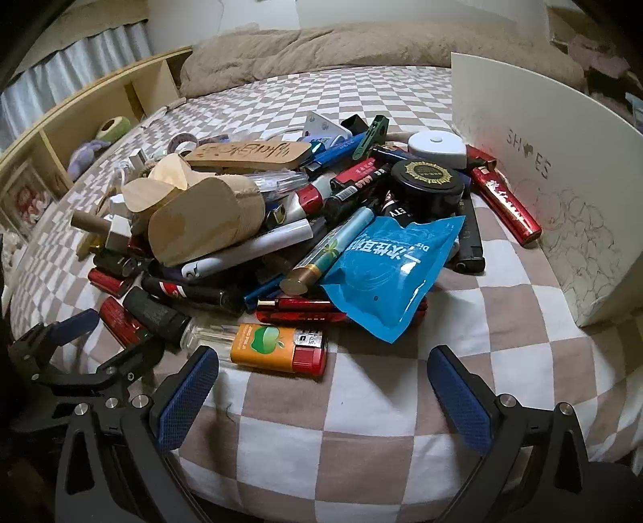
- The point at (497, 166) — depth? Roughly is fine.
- 17 cm
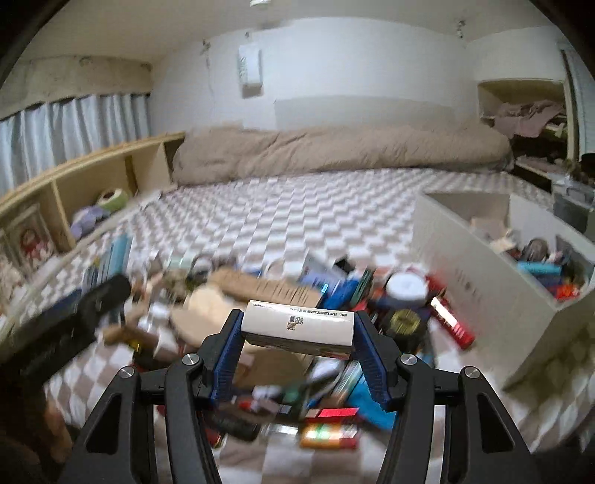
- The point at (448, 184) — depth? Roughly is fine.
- 74 cm
